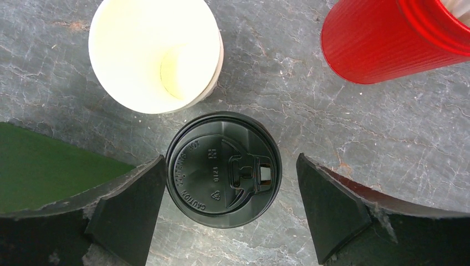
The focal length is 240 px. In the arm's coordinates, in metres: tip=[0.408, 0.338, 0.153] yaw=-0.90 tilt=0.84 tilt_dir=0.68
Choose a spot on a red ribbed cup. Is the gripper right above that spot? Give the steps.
Red ribbed cup: pixel (382, 39)
Going straight down, the gripper lands at: (231, 156)
Offset right in the image ≈ 0.112 m
Offset up in the image ≈ 0.087 m
Image right, in the arm's axes = (cos(yaw), sin(yaw)) = (cos(-0.90), sin(-0.90)) = (0.622, -0.783)
Image up, in the arm's axes = (-sin(yaw), cos(yaw)) = (0.783, 0.622)
Move = offset right × image right + offset up × image up = 0.112 × (0.622, -0.783) + 0.087 × (0.783, 0.622) = (0.138, -0.034) m
New position = tip + move = (0.408, 0.338) + (0.138, -0.034) = (0.546, 0.304) m
Length of the move = √(0.138² + (-0.034)²) = 0.142 m
Lined up (within 0.02 m)? 0.142 ≥ 0.02, so no
